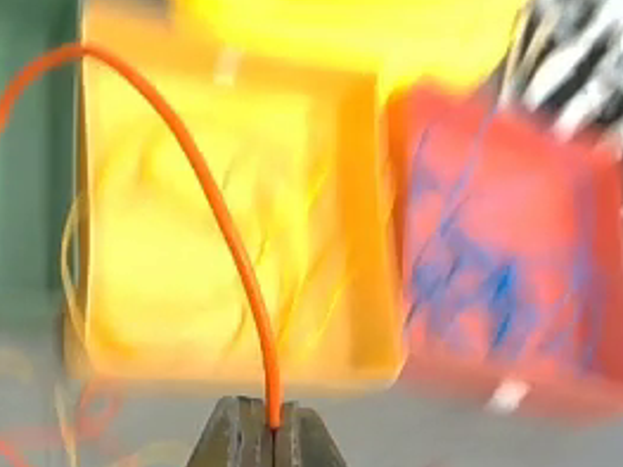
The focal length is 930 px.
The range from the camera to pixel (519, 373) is 0.556 metres.
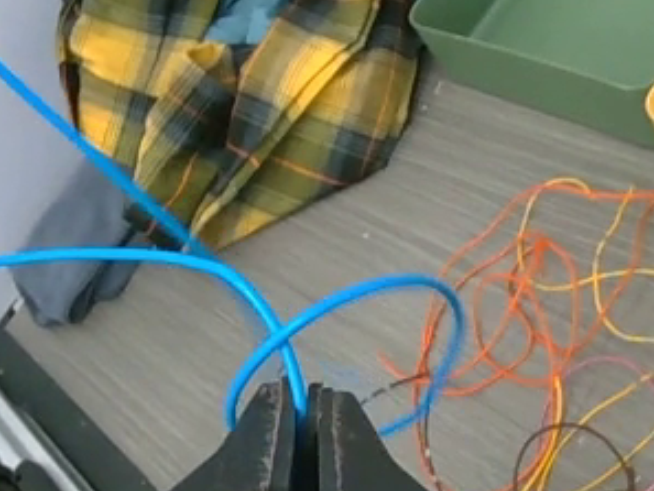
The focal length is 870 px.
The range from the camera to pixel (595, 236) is 0.487 metres.
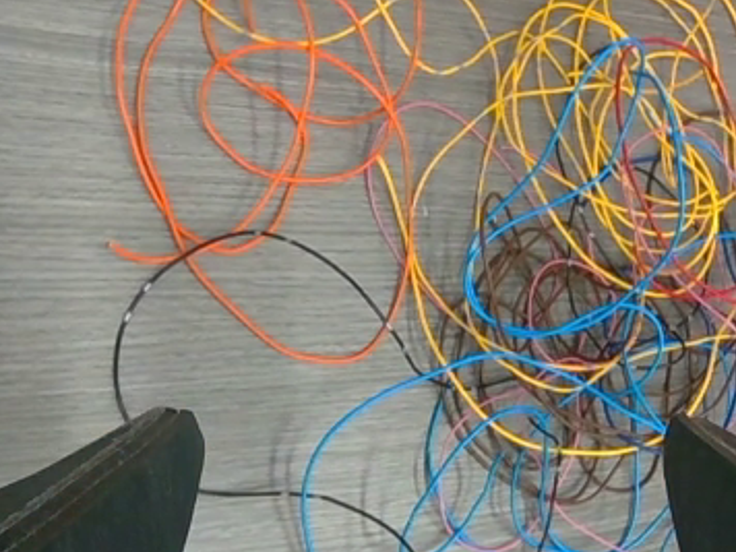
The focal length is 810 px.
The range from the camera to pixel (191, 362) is 0.308 metres.
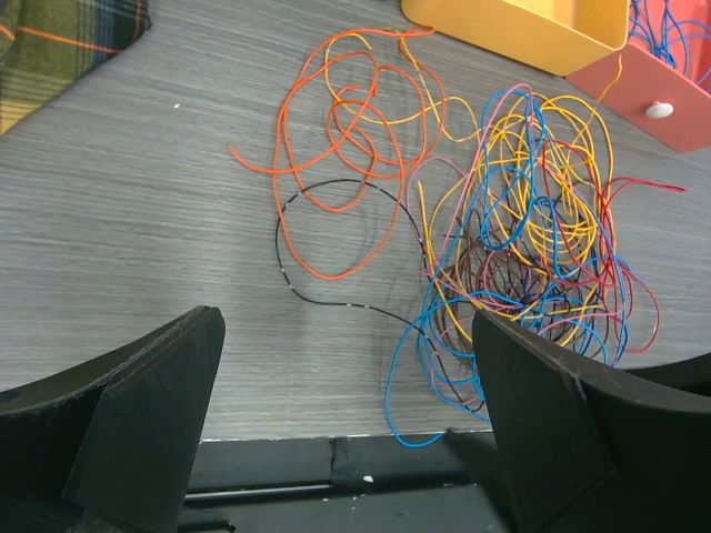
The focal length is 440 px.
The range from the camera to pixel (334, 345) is 0.316 metres.
